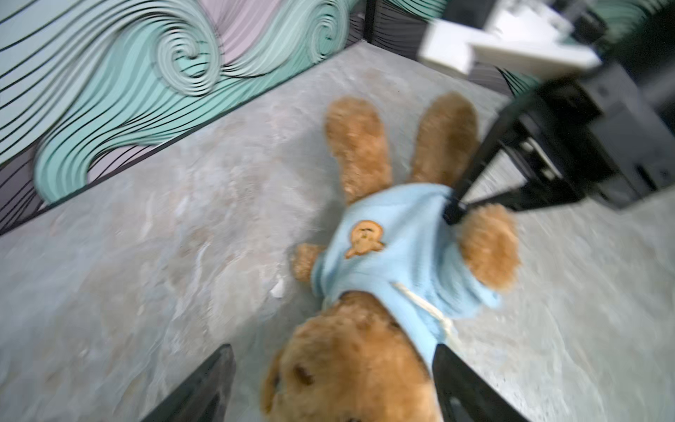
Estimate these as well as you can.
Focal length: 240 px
- point-to-point distance the grey marbled bench near column 146, row 273–the golden-brown plush teddy bear near column 347, row 365 (cm): 26.7
- the grey marbled bench near column 146, row 273 depth from viewpoint (cm): 27.1
- larger camera distance pixel column 75, row 116 or pixel column 502, row 248: pixel column 75, row 116
- distance from camera to the golden-brown plush teddy bear near column 347, row 365 (cm): 13.3
- camera depth of pixel column 538, row 140 (cm): 14.4
- pixel column 502, row 248 → pixel column 75, row 116 length (cm): 52.1
- pixel column 258, row 48 distance from lens (cm): 48.7
- depth order pixel column 287, row 403 vs pixel column 438, row 52 - farther: pixel column 438, row 52
